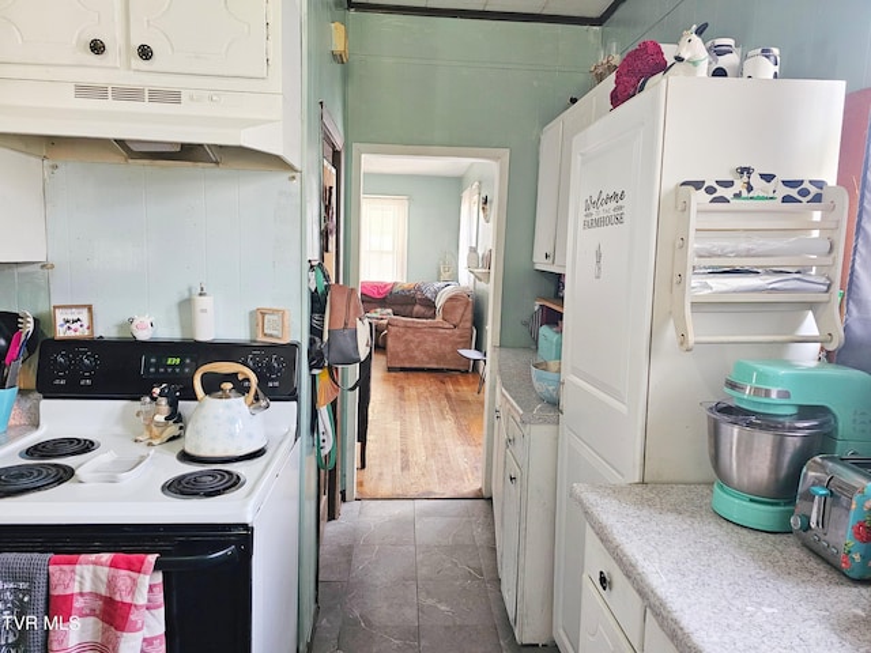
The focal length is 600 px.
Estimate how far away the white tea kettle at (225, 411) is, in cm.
151.0
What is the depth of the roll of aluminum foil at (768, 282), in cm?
134.3
